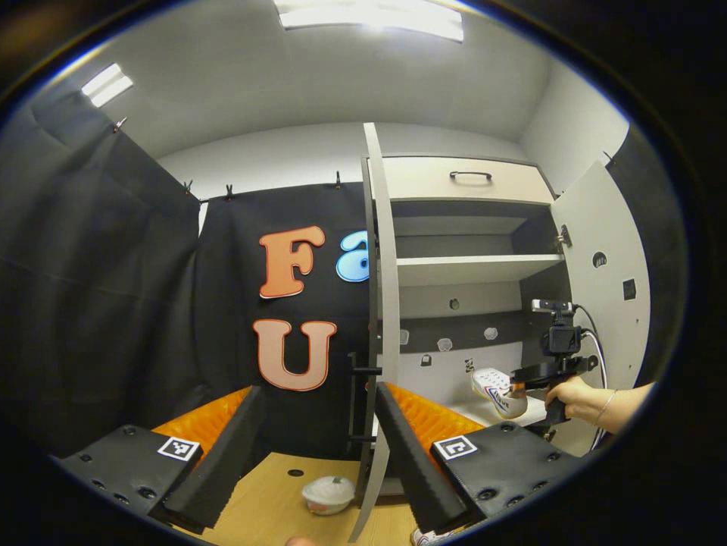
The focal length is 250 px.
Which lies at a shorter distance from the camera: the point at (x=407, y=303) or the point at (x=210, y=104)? Of the point at (x=407, y=303) and the point at (x=210, y=104), the one in front from the camera's view is the point at (x=407, y=303).
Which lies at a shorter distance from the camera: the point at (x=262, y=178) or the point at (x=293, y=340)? Of the point at (x=262, y=178) and the point at (x=293, y=340), the one in front from the camera's view is the point at (x=293, y=340).
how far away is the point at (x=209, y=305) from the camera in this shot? The distance from the camera to the point at (x=209, y=305) is 91cm.
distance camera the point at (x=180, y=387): The distance from the camera to the point at (x=180, y=387) is 69cm.
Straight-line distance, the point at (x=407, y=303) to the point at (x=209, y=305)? In the real scene, the point at (x=407, y=303) and the point at (x=209, y=305) are separated by 85cm, point to point.
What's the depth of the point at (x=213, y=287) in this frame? The camera's distance to the point at (x=213, y=287) comes out to 92cm.
